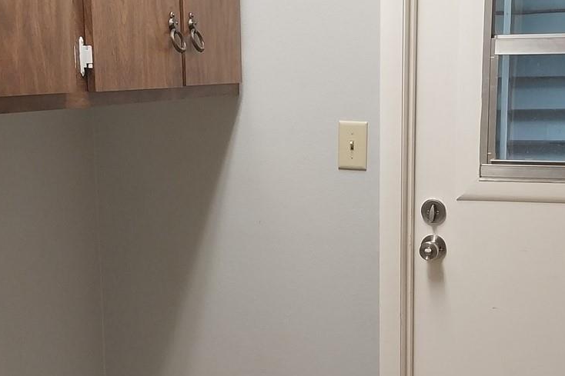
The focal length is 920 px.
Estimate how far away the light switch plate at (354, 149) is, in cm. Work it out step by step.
Edge pixels: (353, 121), (352, 171)
Physical size ≈ 12.3 cm
Size in pixels = √((353 − 352)² + (171 − 121)²) = 50 px
Depth = focal length × physical size / size in pixels = 920 × 12.3 / 50 = 226.3 cm
